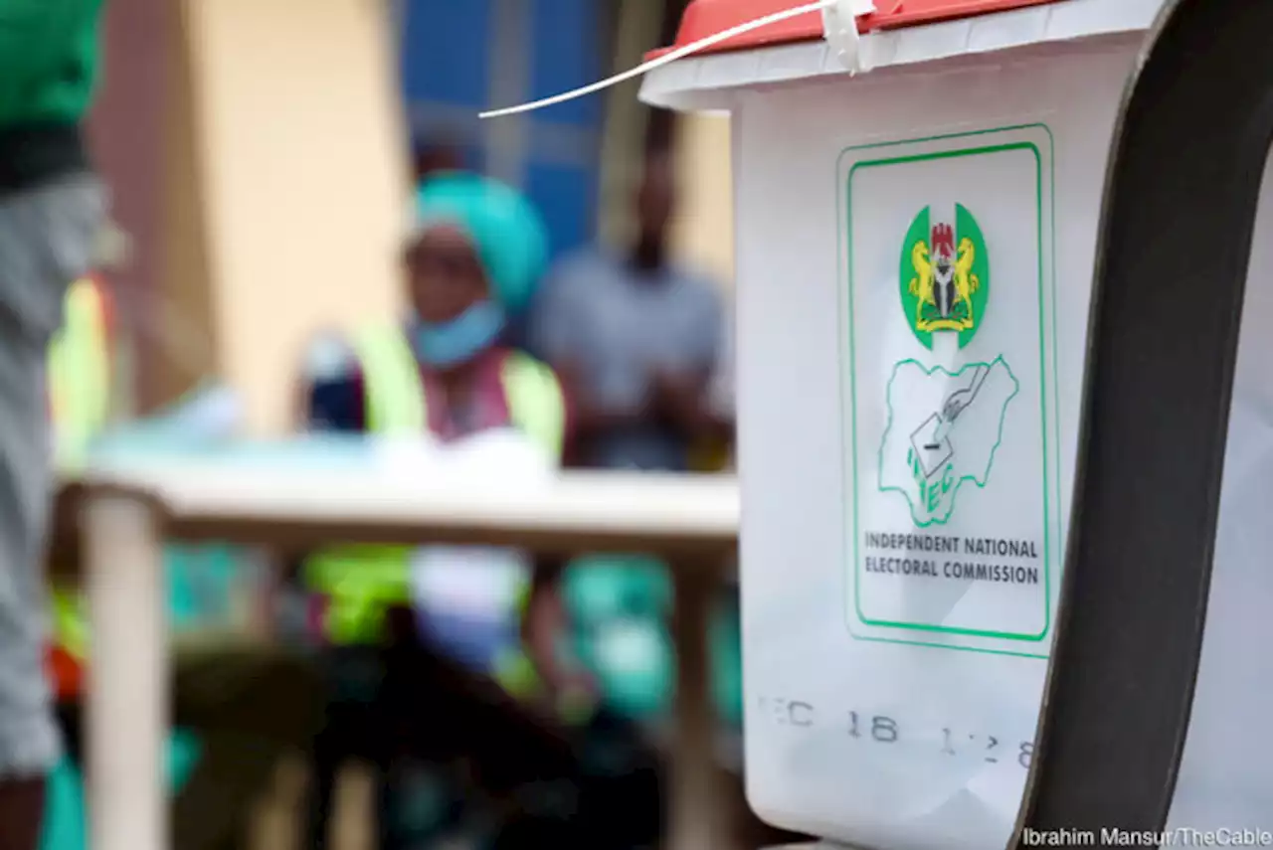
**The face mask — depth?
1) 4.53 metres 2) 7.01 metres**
1

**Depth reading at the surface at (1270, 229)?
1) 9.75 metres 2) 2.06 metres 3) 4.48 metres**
2

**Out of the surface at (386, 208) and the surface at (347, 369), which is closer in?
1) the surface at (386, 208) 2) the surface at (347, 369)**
2

